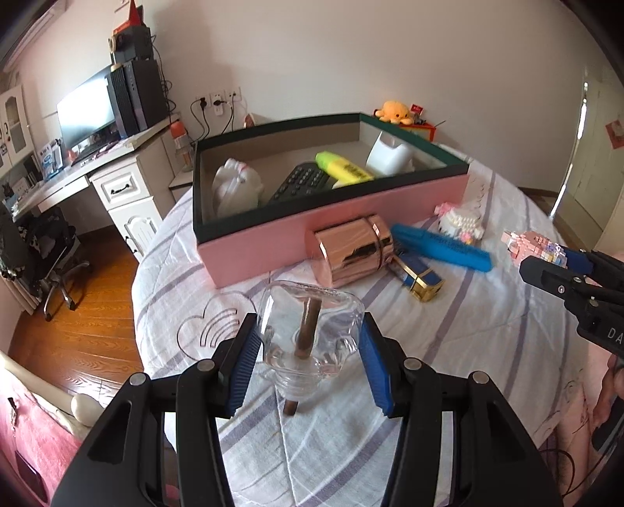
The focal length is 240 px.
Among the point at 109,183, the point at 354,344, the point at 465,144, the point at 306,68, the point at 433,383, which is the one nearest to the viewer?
the point at 433,383

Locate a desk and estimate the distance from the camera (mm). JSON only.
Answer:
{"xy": [116, 164], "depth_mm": 693}

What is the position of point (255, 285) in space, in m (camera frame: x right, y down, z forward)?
(-0.039, 0.022, 0.181)

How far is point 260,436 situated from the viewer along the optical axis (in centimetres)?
10.2

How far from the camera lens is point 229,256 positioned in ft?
0.548

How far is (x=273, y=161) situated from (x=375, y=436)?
350 millimetres

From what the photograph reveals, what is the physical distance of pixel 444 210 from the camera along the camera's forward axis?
215mm

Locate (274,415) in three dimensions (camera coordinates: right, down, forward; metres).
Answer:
(-0.018, 0.089, 0.112)

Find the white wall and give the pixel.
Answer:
(351, 51)

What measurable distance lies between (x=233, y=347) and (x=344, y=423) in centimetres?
7.6

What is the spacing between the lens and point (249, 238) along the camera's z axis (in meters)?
0.164

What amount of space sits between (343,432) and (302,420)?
0.076 feet

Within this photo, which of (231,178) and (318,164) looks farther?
(318,164)

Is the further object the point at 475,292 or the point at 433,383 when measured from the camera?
the point at 475,292

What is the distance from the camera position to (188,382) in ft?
0.206

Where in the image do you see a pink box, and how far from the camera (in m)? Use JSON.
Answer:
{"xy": [332, 218], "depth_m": 0.181}

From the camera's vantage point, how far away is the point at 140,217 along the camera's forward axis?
2.933 ft

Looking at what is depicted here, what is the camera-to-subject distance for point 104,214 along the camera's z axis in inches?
56.67

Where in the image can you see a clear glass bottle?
(307, 316)

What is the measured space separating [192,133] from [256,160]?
1120 millimetres

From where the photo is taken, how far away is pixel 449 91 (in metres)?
1.065
